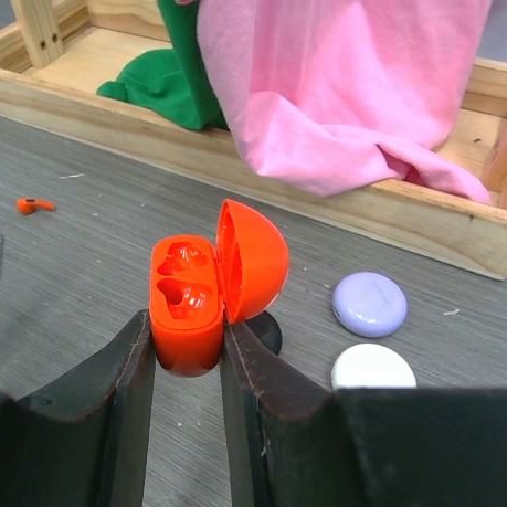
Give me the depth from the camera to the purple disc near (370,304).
I'd estimate 29.1 centimetres.
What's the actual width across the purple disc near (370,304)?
About 4.8 centimetres.
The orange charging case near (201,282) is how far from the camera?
It's about 12.7 centimetres away.
